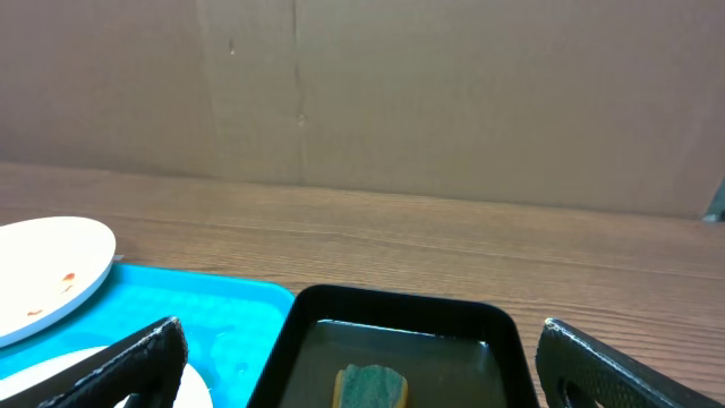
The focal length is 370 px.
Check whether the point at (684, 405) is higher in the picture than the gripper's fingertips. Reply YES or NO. NO
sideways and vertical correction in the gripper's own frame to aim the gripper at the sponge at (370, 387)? right 8 millimetres, down 152 millimetres
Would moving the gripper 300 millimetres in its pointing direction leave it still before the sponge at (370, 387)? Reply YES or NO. NO
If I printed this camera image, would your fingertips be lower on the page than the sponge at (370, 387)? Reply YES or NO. NO
